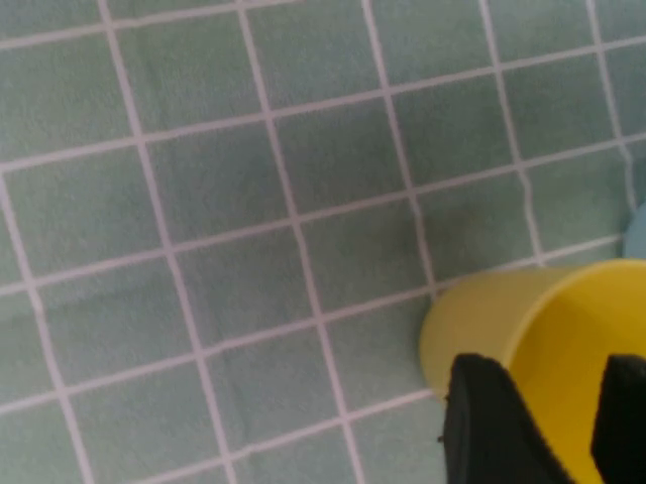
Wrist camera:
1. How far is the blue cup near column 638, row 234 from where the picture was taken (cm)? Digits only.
24.1
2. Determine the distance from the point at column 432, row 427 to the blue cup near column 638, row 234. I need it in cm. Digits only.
11.0
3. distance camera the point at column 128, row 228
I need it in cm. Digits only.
21.7
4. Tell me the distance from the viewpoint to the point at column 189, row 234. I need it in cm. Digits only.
22.1
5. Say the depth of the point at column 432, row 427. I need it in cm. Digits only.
23.8
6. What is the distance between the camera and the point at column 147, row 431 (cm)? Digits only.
21.8
